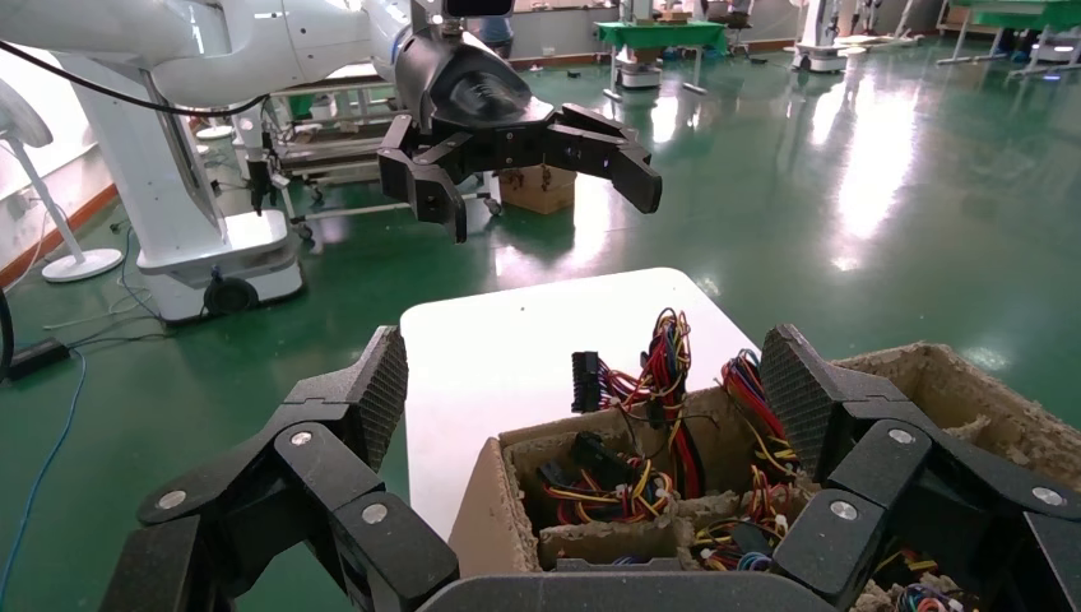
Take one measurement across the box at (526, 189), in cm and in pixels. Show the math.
Real size ≈ 43.2 cm
Edges: (500, 189), (574, 189)
Apparent size = 574 − 500 = 74 px
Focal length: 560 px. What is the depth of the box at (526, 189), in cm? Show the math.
Depth = focal length × real size ÷ apparent size = 560 × 43.2 ÷ 74 = 326.9 cm
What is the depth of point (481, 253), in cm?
277.4
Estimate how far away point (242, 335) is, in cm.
225.7
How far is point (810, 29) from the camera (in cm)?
597.6
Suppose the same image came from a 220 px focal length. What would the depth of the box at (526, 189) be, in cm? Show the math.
Depth = focal length × real size ÷ apparent size = 220 × 43.2 ÷ 74 = 128.4 cm
